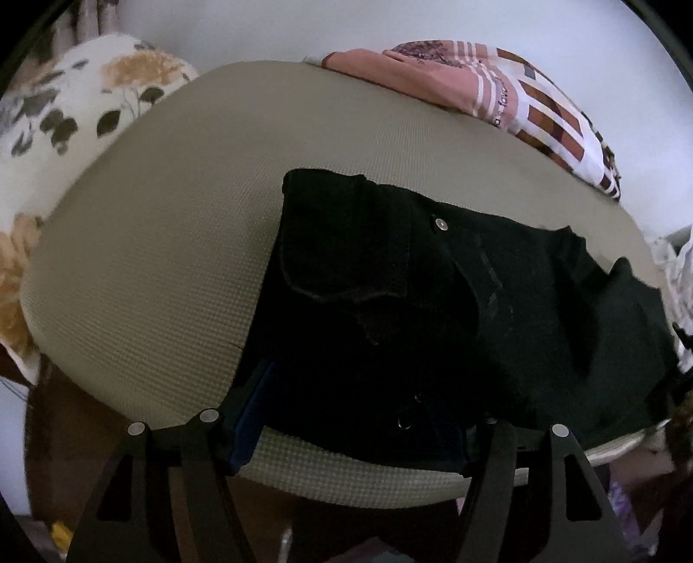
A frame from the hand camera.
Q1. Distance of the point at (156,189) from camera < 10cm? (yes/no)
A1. no

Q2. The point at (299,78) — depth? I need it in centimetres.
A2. 31.8cm

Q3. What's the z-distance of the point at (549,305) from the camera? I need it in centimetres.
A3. 16.3cm

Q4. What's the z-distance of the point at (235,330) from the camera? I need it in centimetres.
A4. 14.0cm

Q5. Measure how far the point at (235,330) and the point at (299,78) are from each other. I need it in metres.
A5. 0.404m

